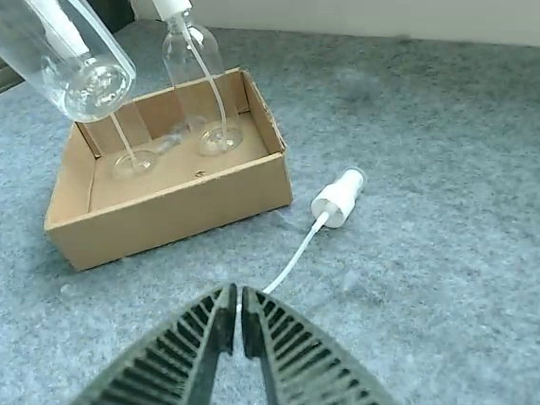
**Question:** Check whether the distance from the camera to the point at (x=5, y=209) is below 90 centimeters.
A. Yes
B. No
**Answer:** A

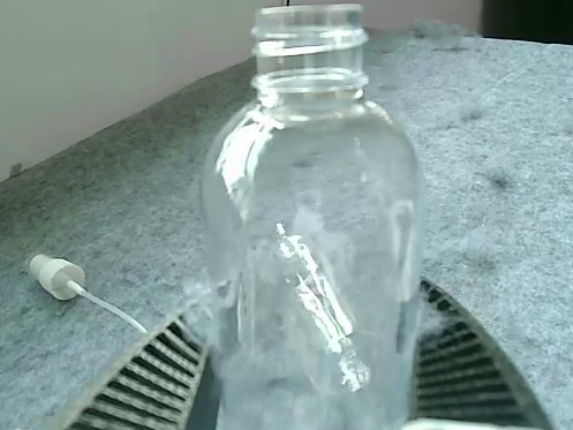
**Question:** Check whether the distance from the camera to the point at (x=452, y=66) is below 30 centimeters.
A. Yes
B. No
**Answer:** B

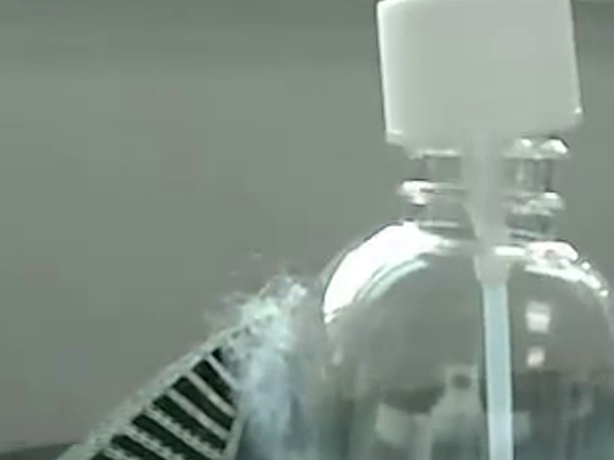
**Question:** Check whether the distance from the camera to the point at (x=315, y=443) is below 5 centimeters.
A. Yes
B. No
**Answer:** B

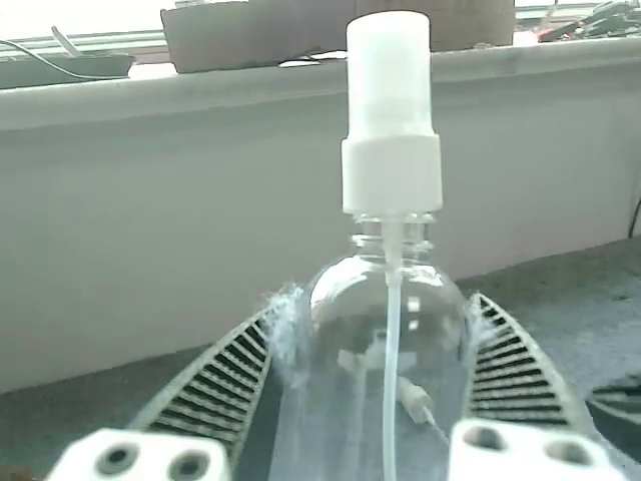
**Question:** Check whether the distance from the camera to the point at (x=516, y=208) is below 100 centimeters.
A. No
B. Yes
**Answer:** B

